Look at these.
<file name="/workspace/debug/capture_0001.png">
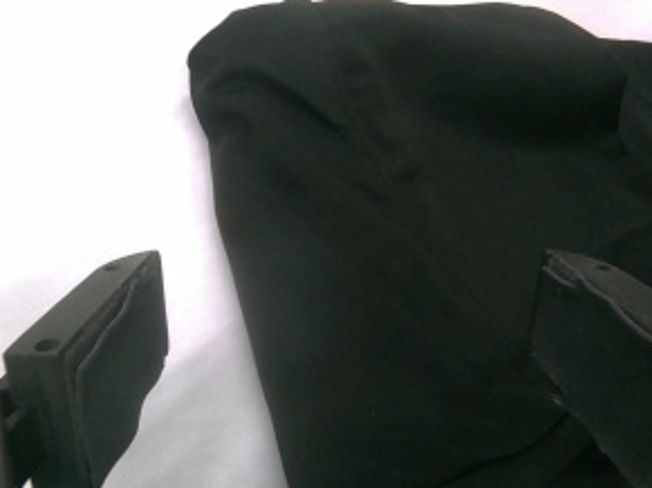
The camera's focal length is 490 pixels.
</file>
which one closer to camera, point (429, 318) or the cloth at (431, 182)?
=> point (429, 318)
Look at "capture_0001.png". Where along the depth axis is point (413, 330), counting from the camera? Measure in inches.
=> roughly 5.5 inches
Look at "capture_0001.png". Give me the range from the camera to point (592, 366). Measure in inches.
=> roughly 3.0 inches
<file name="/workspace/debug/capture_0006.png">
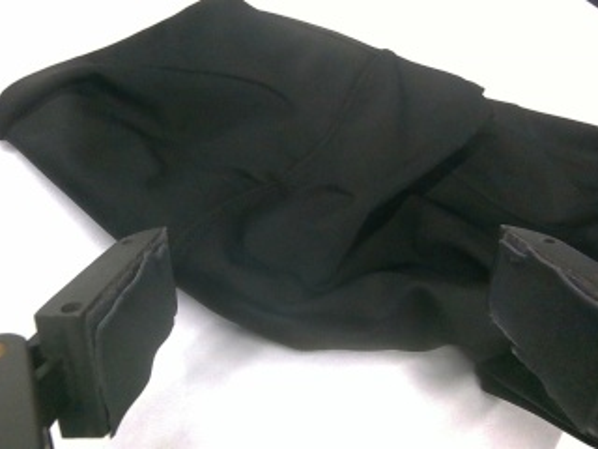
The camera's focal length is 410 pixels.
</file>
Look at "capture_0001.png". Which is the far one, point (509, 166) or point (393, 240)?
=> point (509, 166)
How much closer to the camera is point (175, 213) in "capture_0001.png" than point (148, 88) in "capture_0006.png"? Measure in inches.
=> 1.9 inches
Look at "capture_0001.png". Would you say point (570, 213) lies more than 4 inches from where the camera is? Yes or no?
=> yes
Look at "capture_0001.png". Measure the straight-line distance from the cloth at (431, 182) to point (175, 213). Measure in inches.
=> roughly 3.5 inches
